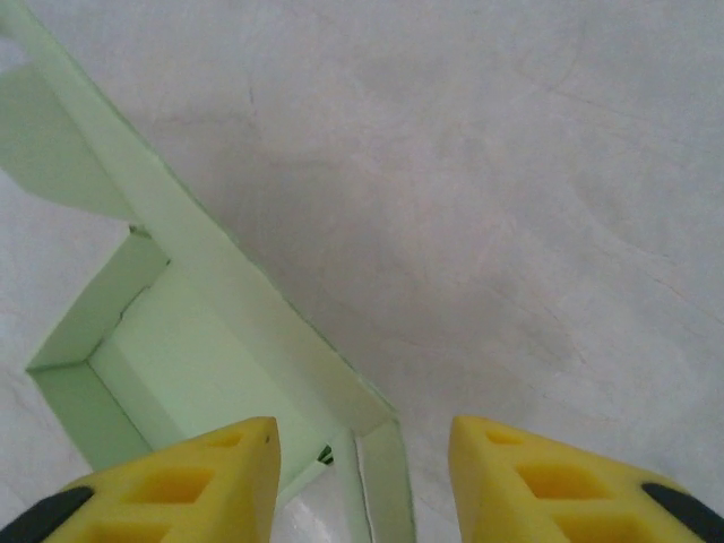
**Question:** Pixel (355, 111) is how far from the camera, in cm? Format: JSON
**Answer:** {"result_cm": 24}

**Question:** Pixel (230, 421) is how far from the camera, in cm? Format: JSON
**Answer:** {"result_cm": 25}

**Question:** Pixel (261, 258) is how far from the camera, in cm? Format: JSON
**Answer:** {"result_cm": 25}

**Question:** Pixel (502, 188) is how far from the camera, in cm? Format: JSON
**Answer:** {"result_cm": 21}

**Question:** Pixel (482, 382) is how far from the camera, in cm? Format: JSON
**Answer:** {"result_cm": 21}

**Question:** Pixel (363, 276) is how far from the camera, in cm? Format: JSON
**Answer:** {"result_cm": 23}

